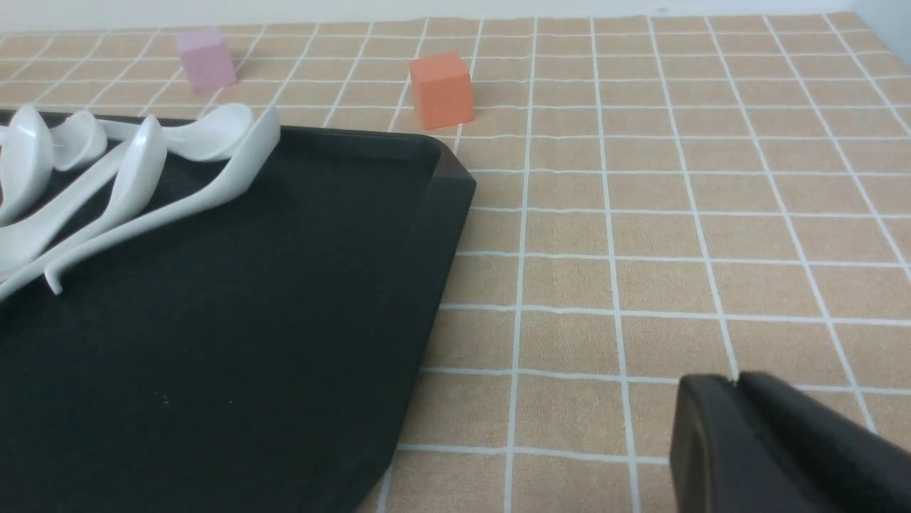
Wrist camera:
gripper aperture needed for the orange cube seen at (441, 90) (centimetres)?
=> roughly 4.1 centimetres
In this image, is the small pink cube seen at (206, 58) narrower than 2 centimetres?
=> no
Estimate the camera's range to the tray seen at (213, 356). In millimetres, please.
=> roughly 309 millimetres
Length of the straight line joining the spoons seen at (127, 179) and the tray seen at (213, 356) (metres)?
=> roughly 0.141 metres
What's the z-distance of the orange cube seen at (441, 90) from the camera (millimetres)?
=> roughly 429 millimetres
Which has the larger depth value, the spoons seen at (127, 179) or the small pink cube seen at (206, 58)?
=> the small pink cube
